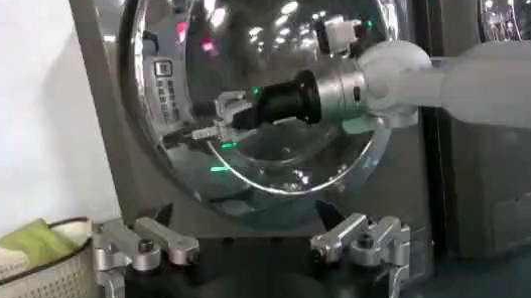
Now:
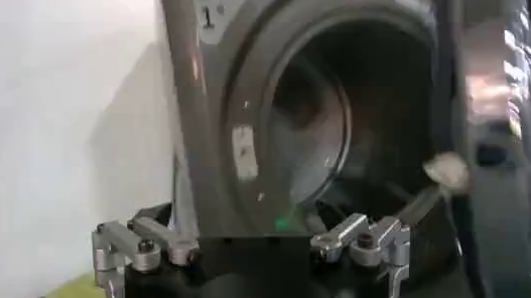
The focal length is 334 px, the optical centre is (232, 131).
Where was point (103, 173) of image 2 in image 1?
[55, 129]
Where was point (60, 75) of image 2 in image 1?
[1, 31]
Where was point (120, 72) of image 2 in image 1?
[64, 28]
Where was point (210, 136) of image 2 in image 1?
[112, 80]
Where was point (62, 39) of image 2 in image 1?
out of view
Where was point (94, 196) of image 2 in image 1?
[48, 151]
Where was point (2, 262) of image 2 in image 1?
out of view
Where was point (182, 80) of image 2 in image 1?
[81, 26]
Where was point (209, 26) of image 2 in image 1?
out of view
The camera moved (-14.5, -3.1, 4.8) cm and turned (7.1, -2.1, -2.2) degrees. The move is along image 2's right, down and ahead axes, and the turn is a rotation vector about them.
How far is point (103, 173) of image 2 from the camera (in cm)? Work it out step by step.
In image 1: (55, 129)
Lens distortion: small
With the camera's turn undone = (55, 129) rotated by (-7.1, 2.1, 2.2) degrees = (69, 164)
Disparity in x = 69 - 103 = -34 px
Pixels from centre = 69 - 232 = -163 px
Depth = (focal length × move right - pixels from centre × move ahead) / disparity = (334 × (-14.5) - (-163) × 4.8) / (-34) = (-4843 - (-782.4)) / (-34) = -4060.6 / (-34) = 119.4 cm
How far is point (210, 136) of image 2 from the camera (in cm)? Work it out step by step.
In image 1: (112, 80)
Lens distortion: small
With the camera's turn undone = (112, 80) rotated by (-7.1, 2.1, 2.2) degrees = (128, 118)
Disparity in x = 128 - 210 = -82 px
Pixels from centre = 128 - 232 = -104 px
Depth = (focal length × move right - pixels from centre × move ahead) / disparity = (334 × (-14.5) - (-104) × 4.8) / (-82) = (-4843 - (-499.2)) / (-82) = -4343.8 / (-82) = 53.0 cm
